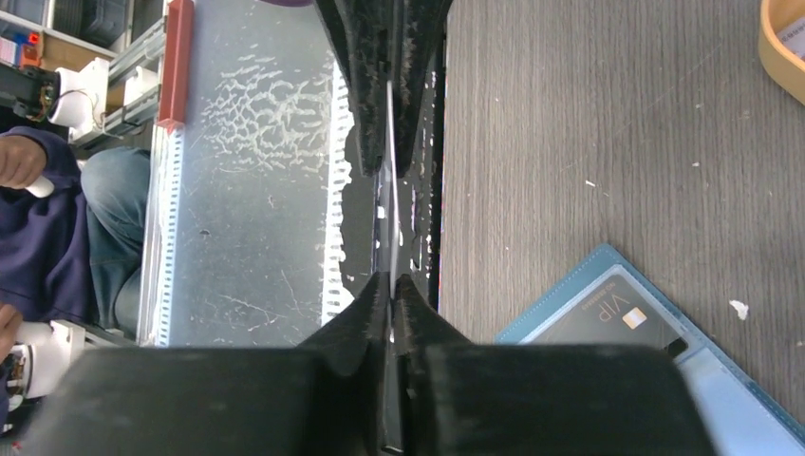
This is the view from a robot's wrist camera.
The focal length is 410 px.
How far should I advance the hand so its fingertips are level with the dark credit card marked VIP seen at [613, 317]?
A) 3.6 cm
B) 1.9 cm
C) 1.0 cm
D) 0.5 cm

A

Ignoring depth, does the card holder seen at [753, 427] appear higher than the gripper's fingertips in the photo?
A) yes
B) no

B

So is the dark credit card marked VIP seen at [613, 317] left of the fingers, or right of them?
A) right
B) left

A

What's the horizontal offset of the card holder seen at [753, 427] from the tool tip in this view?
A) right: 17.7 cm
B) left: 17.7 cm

A

